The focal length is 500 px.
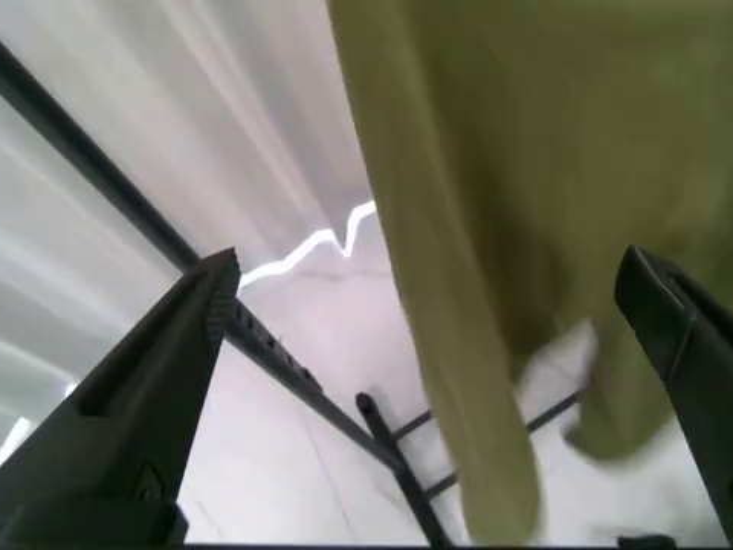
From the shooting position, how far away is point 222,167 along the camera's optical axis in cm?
120.3

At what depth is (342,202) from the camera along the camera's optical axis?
1.413 m

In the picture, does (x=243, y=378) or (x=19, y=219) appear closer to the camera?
(x=19, y=219)

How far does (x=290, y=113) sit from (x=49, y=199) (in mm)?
542

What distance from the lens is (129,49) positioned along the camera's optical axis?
94.1 cm

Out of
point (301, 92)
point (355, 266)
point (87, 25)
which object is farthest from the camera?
point (355, 266)

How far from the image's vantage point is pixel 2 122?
899mm

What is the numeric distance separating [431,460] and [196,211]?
81.9cm

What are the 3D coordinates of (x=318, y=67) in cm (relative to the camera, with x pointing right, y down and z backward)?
(-10.7, -47.0, -113.0)

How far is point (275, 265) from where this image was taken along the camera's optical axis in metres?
1.465

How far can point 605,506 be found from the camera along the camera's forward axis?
915mm

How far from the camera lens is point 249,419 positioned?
1221 millimetres

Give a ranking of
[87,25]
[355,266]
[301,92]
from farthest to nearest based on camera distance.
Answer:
[355,266], [301,92], [87,25]

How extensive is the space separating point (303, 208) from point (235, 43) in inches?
18.42

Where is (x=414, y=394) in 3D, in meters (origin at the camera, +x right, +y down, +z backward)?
(0.112, 0.275, -1.134)

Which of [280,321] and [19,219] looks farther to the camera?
[280,321]

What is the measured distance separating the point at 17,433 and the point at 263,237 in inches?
33.27

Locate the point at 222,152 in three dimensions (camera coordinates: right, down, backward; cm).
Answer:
(-33.5, -28.7, -117.4)

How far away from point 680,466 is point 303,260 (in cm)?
104.2

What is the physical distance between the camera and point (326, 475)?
42.97 inches

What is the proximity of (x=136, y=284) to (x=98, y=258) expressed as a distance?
12.6 centimetres

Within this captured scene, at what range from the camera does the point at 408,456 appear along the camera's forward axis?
1.068m

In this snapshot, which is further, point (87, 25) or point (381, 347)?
point (381, 347)
